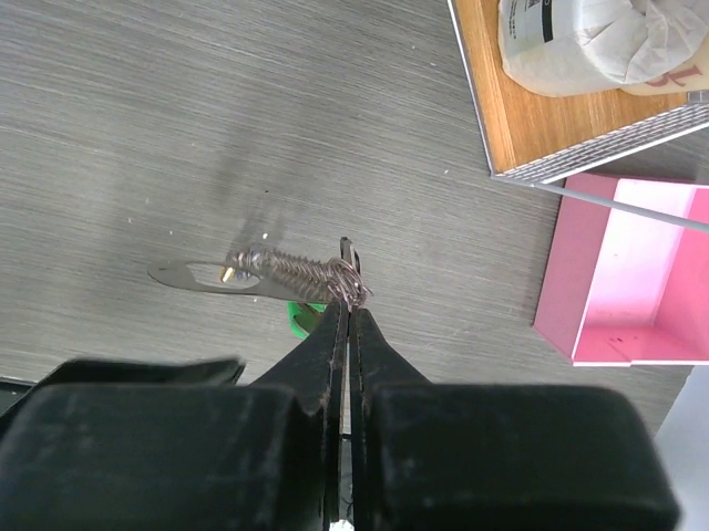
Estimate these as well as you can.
**Question:** Is the pink bin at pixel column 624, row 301 to the gripper's left or to its right?
**Answer:** Right.

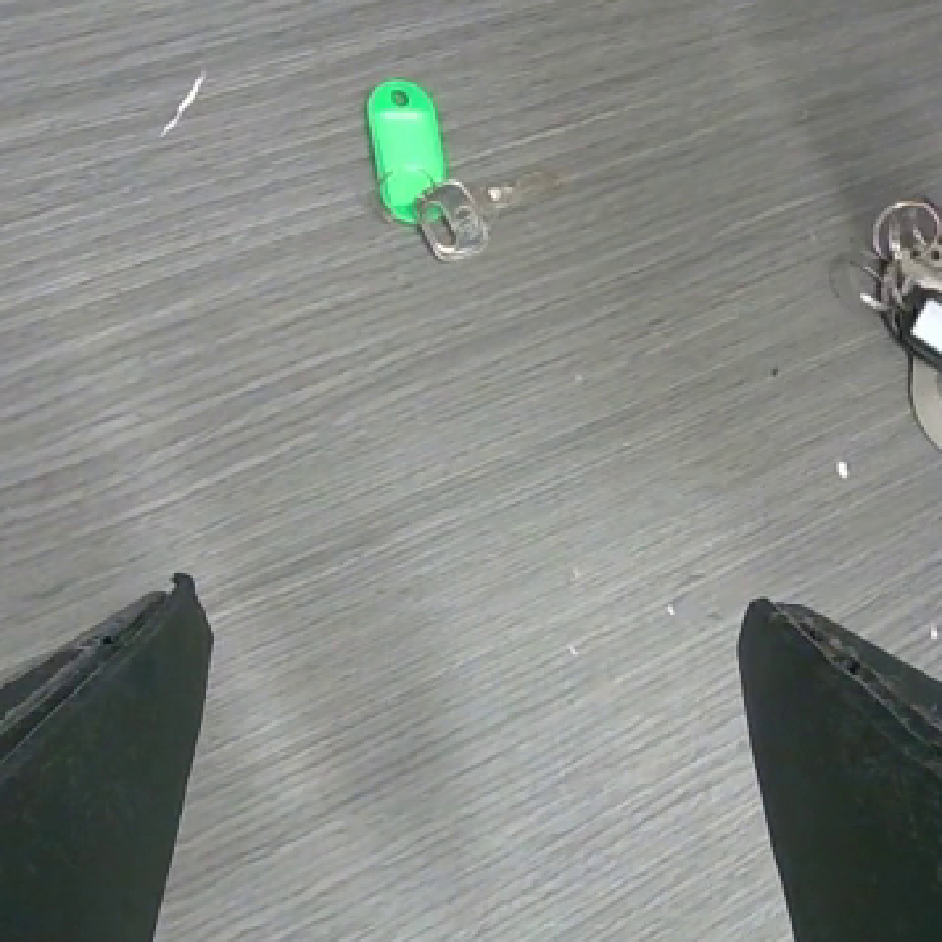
**Question:** Is the tag at pixel column 405, row 130 to the gripper's left or to its right?
**Answer:** Left.

